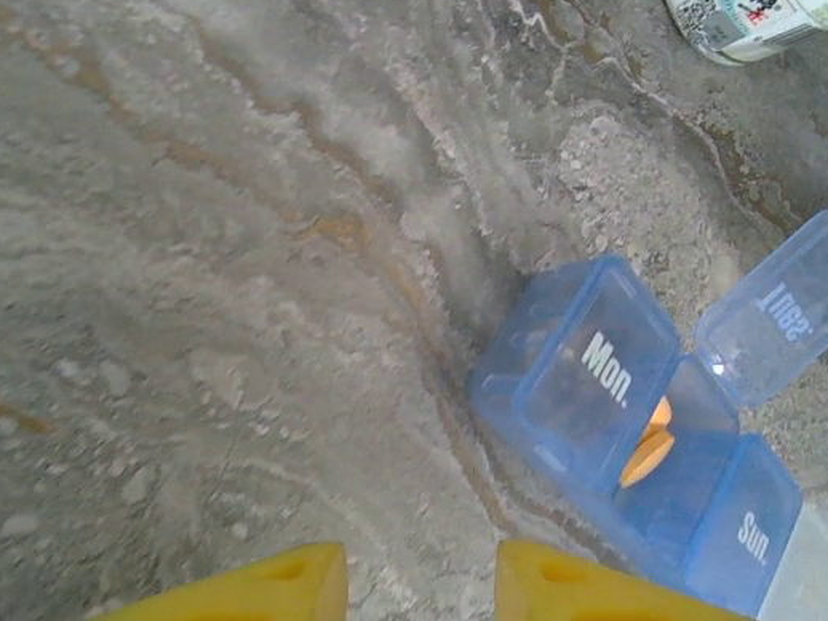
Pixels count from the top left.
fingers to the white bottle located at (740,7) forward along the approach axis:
10 centimetres
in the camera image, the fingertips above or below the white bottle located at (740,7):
below
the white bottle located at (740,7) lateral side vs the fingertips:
right
